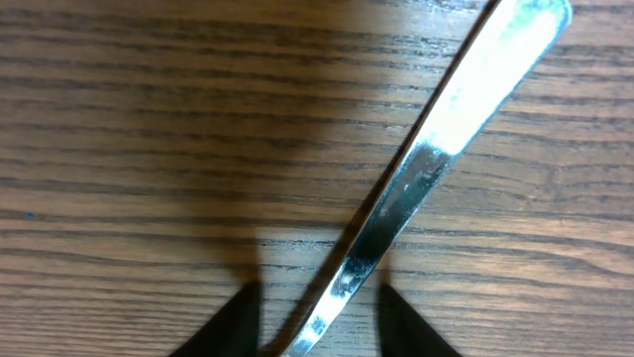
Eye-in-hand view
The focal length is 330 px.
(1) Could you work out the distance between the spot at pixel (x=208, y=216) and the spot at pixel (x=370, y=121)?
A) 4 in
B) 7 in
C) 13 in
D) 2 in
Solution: D) 2 in
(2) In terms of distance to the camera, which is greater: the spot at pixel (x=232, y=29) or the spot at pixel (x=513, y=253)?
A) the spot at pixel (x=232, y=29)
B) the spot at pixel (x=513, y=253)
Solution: B) the spot at pixel (x=513, y=253)
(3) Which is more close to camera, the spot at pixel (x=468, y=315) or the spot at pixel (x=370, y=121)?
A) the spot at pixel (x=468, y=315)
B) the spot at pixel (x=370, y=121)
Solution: B) the spot at pixel (x=370, y=121)
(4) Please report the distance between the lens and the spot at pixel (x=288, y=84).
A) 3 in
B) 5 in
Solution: A) 3 in
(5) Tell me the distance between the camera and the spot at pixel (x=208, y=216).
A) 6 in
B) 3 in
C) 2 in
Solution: B) 3 in
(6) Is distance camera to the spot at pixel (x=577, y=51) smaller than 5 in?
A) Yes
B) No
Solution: A) Yes
